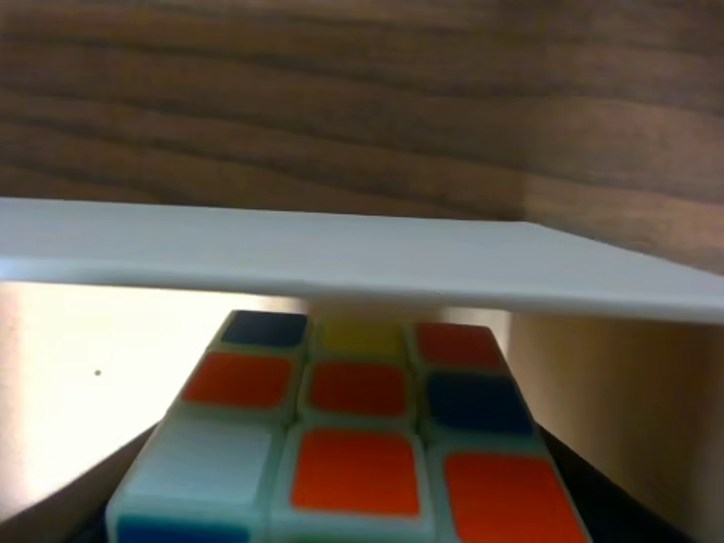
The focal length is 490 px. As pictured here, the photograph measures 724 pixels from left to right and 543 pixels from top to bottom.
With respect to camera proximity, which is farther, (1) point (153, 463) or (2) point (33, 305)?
(2) point (33, 305)

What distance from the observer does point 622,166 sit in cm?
14.7

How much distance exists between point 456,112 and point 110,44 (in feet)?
0.345

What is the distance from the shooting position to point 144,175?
0.150 meters

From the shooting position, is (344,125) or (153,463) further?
(344,125)

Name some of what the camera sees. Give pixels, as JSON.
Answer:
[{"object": "colour puzzle cube", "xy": [361, 438]}]

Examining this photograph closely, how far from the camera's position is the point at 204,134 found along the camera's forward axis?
14.7 centimetres

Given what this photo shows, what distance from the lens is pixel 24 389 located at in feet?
0.525

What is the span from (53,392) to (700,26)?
9.00 inches

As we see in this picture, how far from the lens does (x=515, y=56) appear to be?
0.142 meters

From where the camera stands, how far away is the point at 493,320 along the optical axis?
0.155 m

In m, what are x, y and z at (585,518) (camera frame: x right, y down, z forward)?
(0.028, 0.031, 0.062)

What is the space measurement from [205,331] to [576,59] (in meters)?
0.138

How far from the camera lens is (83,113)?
0.147 meters

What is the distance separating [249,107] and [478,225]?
7.7 cm

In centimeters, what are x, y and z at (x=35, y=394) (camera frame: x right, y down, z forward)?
(-11.0, 4.1, 16.0)

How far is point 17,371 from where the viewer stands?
6.25 inches

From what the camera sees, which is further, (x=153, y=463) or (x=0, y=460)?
(x=0, y=460)
